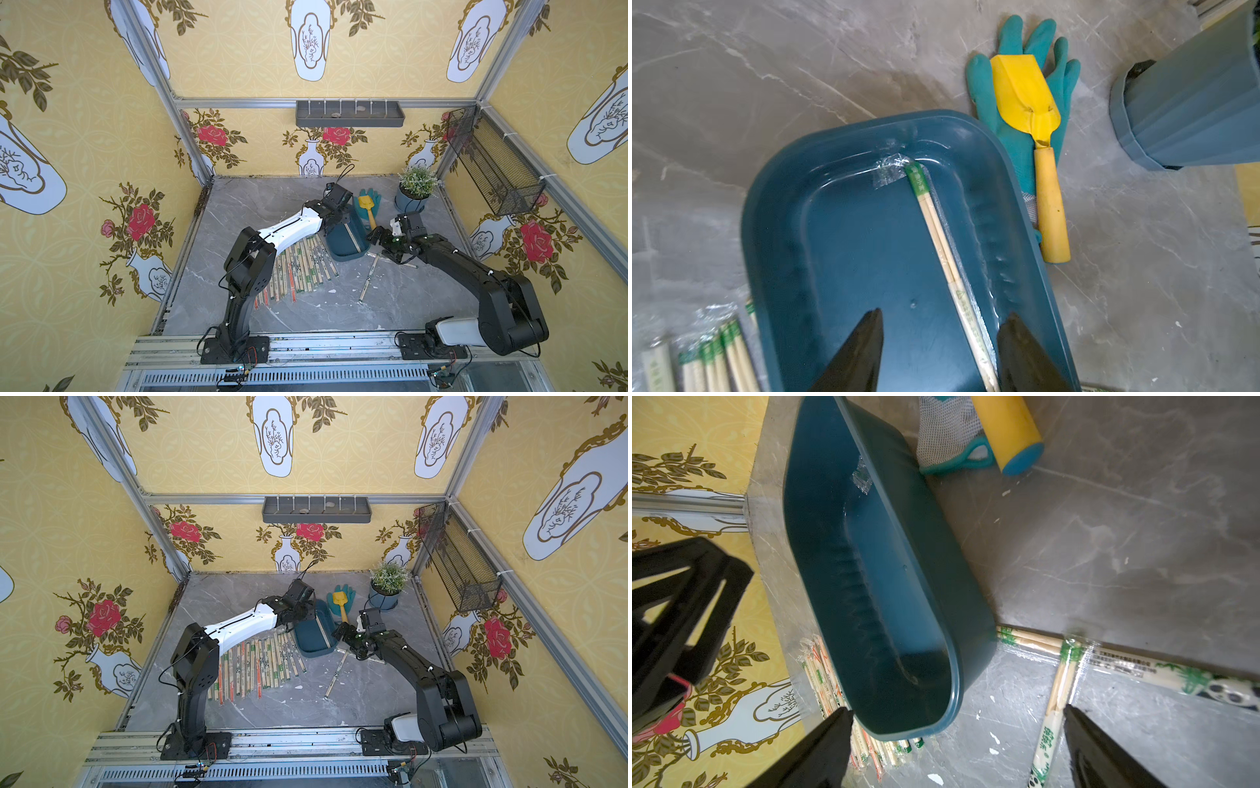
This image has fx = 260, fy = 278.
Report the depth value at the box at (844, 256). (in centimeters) approx. 19.6 centimetres
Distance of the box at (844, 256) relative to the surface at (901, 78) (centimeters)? approx. 15.2 centimetres
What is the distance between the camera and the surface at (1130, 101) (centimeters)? approx. 29.9 centimetres
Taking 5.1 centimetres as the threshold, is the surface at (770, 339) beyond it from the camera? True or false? true
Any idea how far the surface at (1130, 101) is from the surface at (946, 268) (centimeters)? approx. 27.4 centimetres
